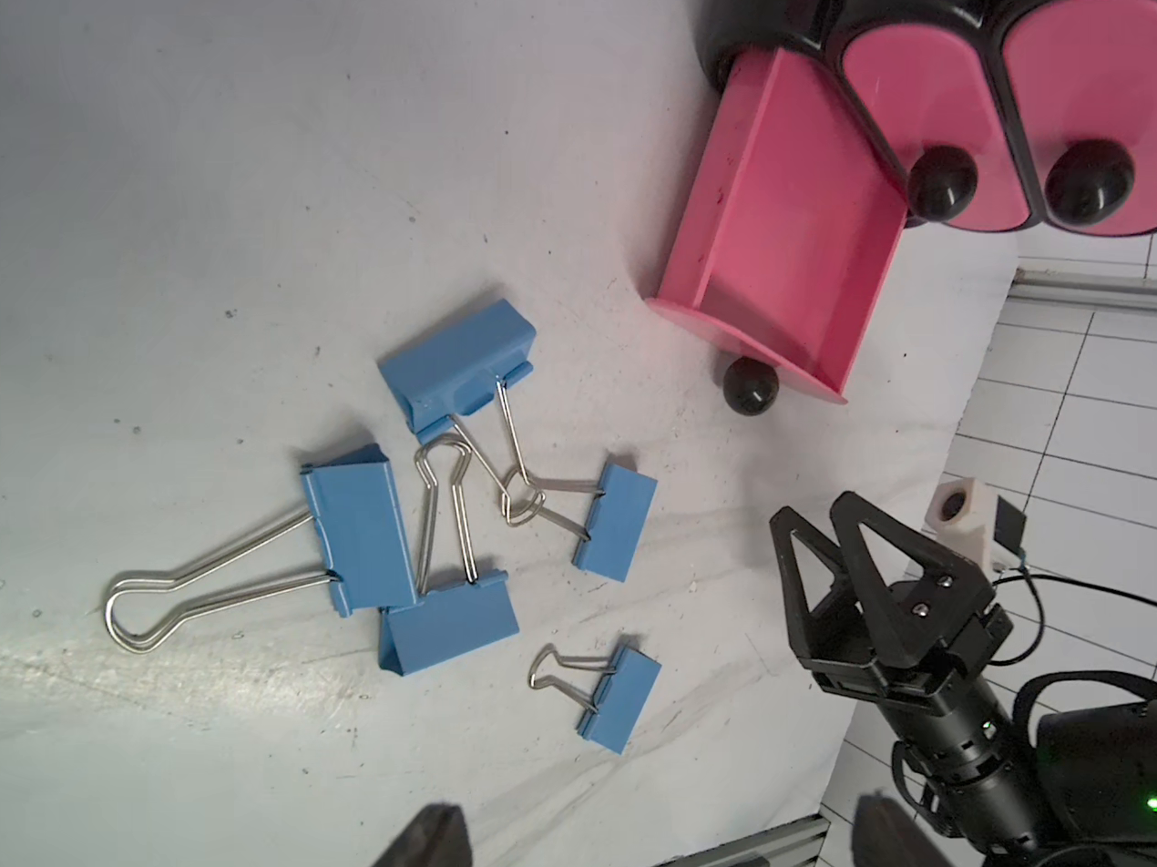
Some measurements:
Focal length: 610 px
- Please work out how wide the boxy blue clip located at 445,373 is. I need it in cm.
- about 2.9 cm
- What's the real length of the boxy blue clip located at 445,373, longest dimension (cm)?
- about 5.4 cm
